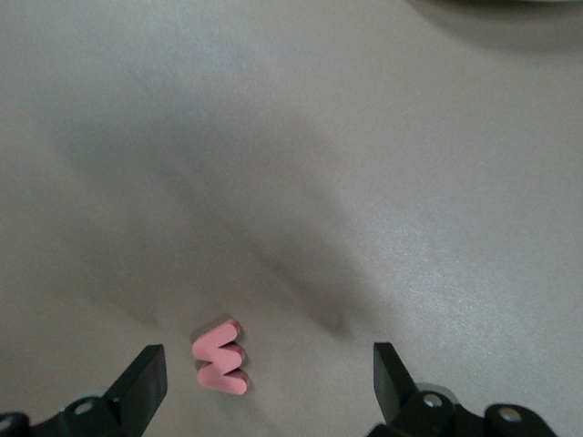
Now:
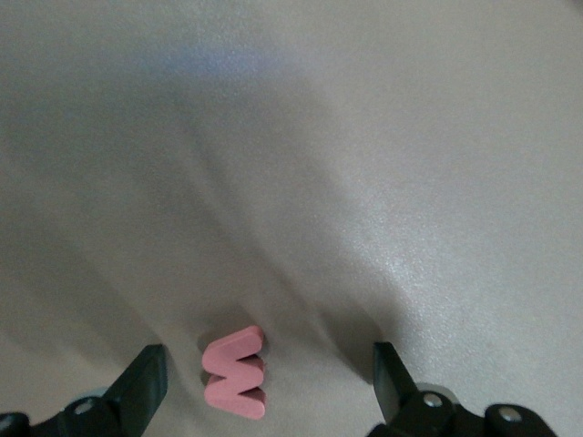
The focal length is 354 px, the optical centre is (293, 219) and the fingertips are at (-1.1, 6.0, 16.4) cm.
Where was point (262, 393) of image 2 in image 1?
[244, 373]
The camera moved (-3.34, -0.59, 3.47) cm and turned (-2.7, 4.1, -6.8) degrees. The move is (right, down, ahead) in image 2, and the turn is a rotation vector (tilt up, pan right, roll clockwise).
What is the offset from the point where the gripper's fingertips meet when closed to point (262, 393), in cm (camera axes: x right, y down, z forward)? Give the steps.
Same point in image 1: (244, 373)
Lens distortion: small
Corrected for the turn = (244, 373) rotated by (2.7, -4.1, 6.8) degrees = (202, 347)
Shift in x = 202 - 262 = -60 px
Pixels from centre = 202 - 293 = -91 px
Depth = (focal length * move right - pixels from centre * move ahead) / shift = (354 * (-3.34) - (-91) * 3.47) / (-60) = (-1182.36 - (-315.77)) / (-60) = -866.59 / (-60) = 14.4 cm
Right of the camera = (x - centre x) * depth / focal length = (262 - 293) * 14.4 / 354 = -1.3 cm
Down from the camera = (y - centre y) * depth / focal length = (393 - 219) * 14.4 / 354 = 7.1 cm
From the fingertips = (right, down, depth) - fingertips = (-1.3, 7.1, 14.4) - (-1.1, 6.0, 16.4) = (-0.2, 1.1, -2.0) cm
Between the fingers? yes
